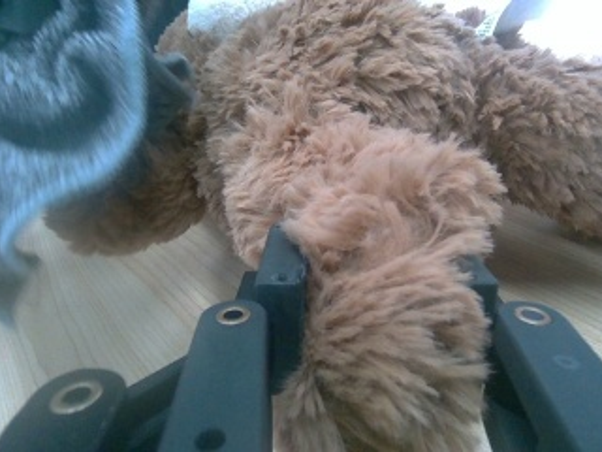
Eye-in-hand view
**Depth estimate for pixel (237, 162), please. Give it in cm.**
11.0 cm

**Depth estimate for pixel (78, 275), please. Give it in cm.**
28.1 cm

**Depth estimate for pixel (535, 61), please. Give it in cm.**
13.6 cm

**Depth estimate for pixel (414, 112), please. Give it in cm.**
12.4 cm

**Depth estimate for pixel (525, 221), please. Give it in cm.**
18.9 cm

